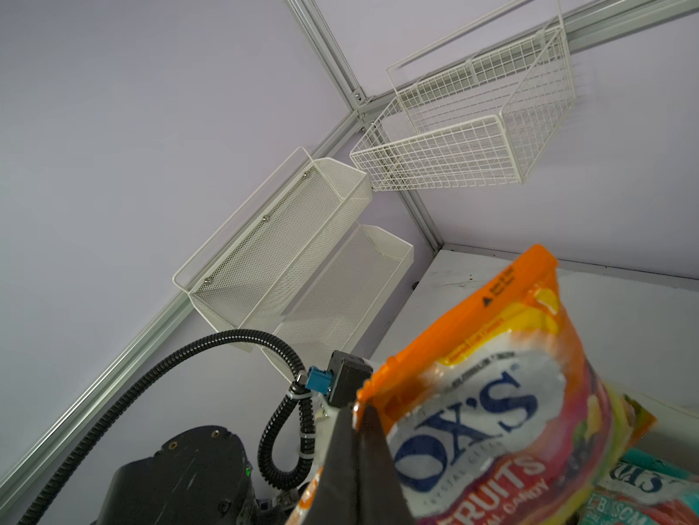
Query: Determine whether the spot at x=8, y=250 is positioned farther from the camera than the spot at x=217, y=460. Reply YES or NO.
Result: YES
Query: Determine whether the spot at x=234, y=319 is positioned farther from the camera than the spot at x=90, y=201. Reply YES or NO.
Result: YES
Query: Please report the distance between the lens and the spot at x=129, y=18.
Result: 423 mm
